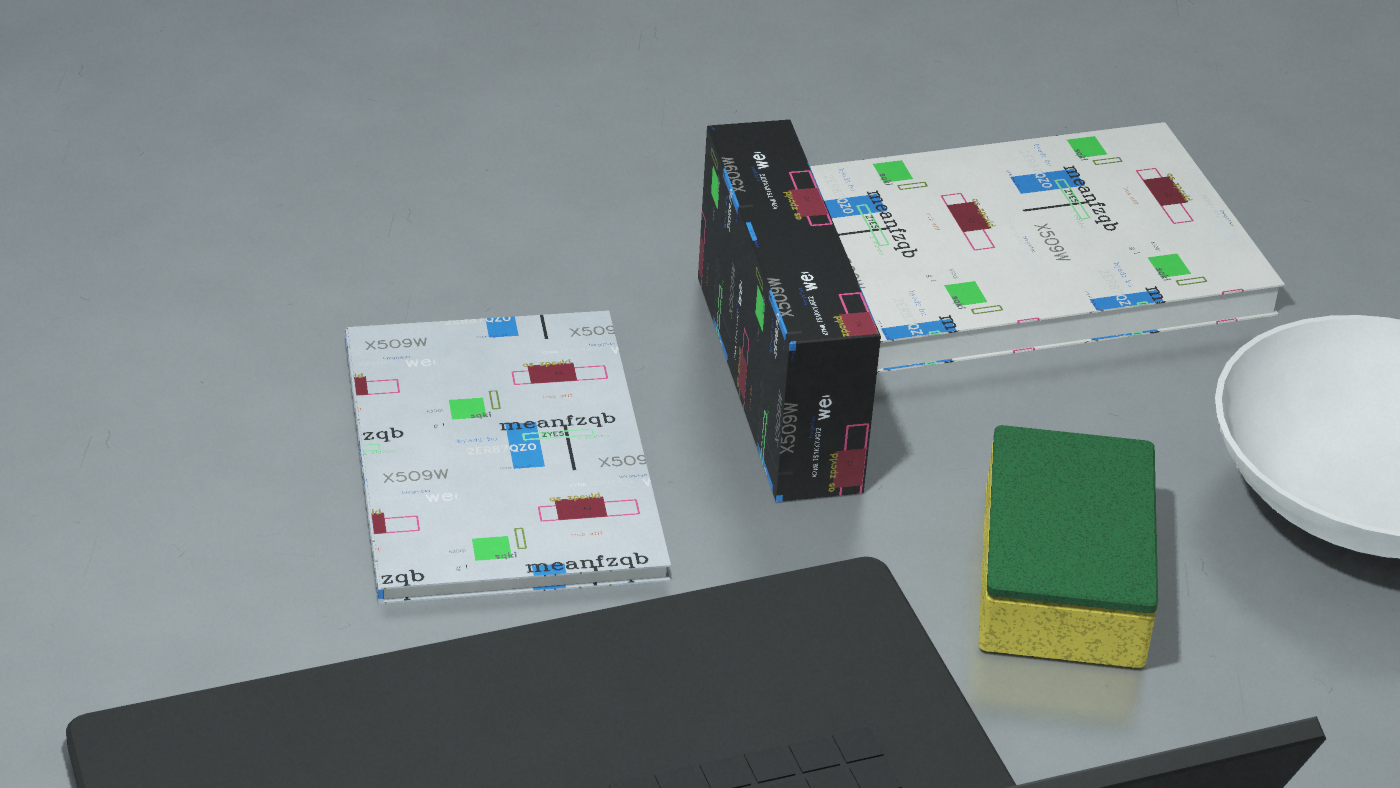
<question>Camera-wise, the box @ (787, 311) or the surface at (1266, 234), which is closer?
[a] the surface at (1266, 234)
[b] the box @ (787, 311)</question>
<answer>b</answer>
<question>How much distance separates the camera from the surface at (828, 154)?
[a] 3.2 meters
[b] 1.5 meters
[c] 6.7 meters
[d] 14.1 meters</question>
<answer>b</answer>
<question>Please report the distance between the lens and the book @ (501, 458).
[a] 1.9 meters
[b] 2.7 meters
[c] 1.3 meters
[d] 3.9 meters</question>
<answer>c</answer>
<question>What's the camera's distance to the sponge @ (1069, 547)?
[a] 4.9 meters
[b] 1.2 meters
[c] 0.6 meters
[d] 2.5 meters</question>
<answer>b</answer>
